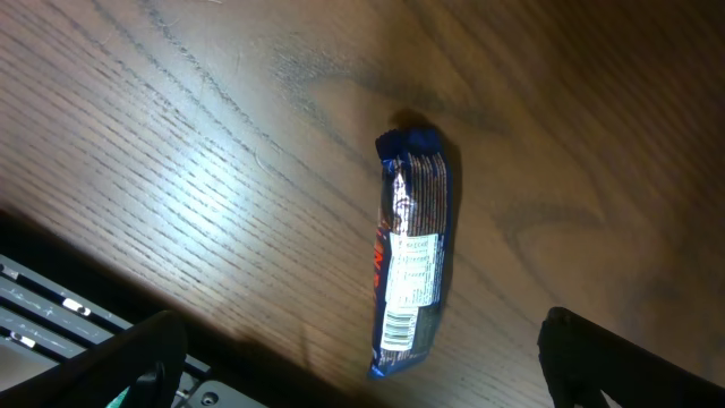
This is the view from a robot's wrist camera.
I need to center on the glossy blue snack packet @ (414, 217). Shift left or right?
Answer:
right
if the hand moves 5 centimetres straight ahead, does it still fall short of the glossy blue snack packet
Write 1 for yes and 0 for no.
Answer:
1
